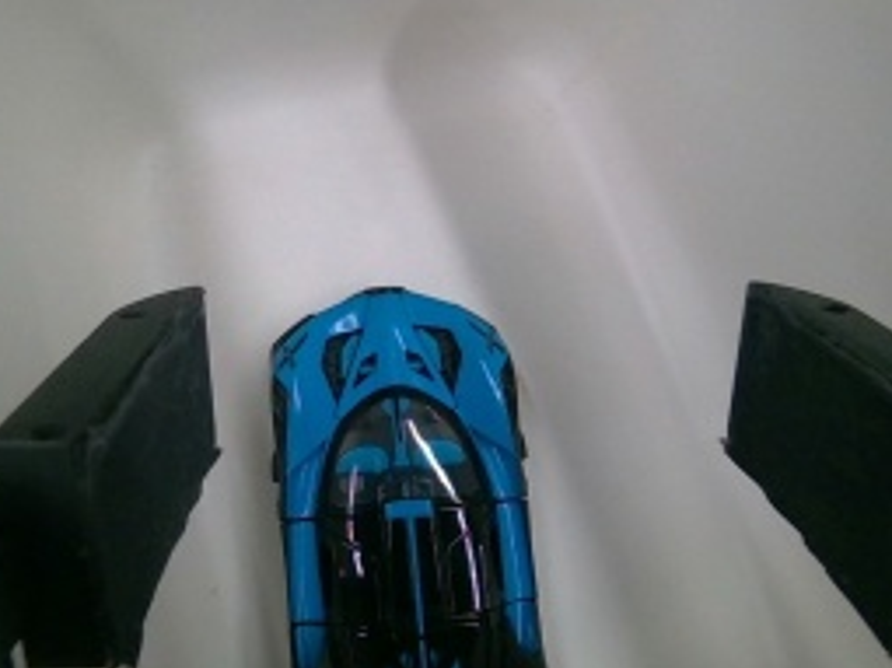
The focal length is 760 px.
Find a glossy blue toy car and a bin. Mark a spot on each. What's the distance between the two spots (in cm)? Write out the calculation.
Glossy blue toy car: at (397, 463), depth ~ 19.4 cm
Bin: at (564, 92), depth ~ 26.9 cm
Gap in the image plane ~ 12.7 cm
Depth gap = 26.9 - 19.4 = 7.5 cm
Total distance = sqrt(gap in the image plane**2 + depth gap**2) = sqrt(12.7**2 + 7.5**2) = 14.7 cm
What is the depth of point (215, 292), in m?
0.24
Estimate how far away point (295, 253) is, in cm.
24.4
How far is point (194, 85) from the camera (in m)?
0.25
